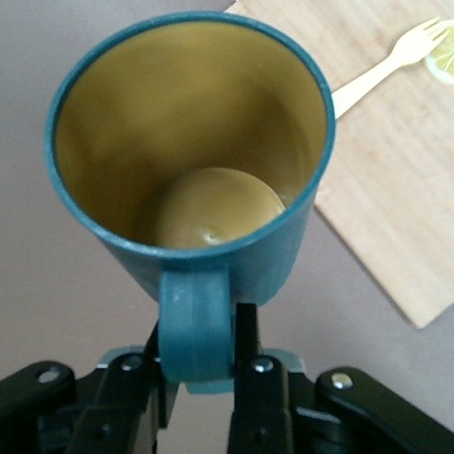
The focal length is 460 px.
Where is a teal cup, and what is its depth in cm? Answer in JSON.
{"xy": [182, 95], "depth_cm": 17.3}
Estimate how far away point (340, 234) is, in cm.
40.8
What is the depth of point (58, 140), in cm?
13.3
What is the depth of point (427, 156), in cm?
41.1
